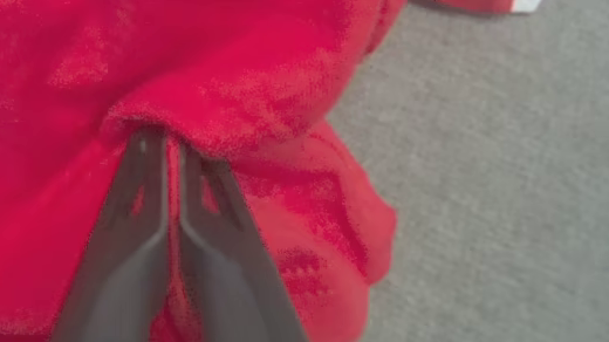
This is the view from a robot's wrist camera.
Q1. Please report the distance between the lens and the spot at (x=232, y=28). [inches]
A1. 4 inches from the camera.

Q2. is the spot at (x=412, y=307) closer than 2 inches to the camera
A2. no

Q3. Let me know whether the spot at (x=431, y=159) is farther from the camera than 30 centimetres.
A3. no

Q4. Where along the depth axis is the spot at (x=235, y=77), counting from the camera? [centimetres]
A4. Looks like 10 centimetres.

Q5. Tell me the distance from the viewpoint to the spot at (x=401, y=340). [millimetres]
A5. Approximately 129 millimetres.

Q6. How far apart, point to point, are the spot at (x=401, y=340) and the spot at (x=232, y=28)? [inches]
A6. 3 inches

